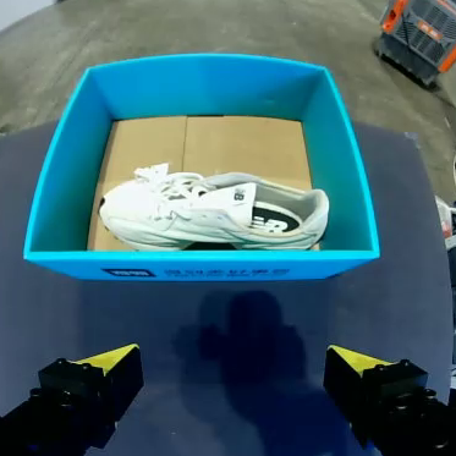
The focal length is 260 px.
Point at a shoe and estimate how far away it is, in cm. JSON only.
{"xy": [161, 212], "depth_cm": 27.8}
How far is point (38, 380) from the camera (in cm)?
29.4
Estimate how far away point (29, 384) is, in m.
0.29
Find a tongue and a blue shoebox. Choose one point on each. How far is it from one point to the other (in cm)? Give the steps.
Tongue: at (235, 199), depth ≈ 26.5 cm
Blue shoebox: at (188, 84), depth ≈ 33.5 cm
Gap across the image ≈ 22.2 cm
Depth gap = 33.5 - 26.5 = 7.0 cm
Total distance = √(gap across the image² + depth gap²) = √(22.2² + 7.0²) = 23.3 cm
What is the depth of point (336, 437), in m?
0.31
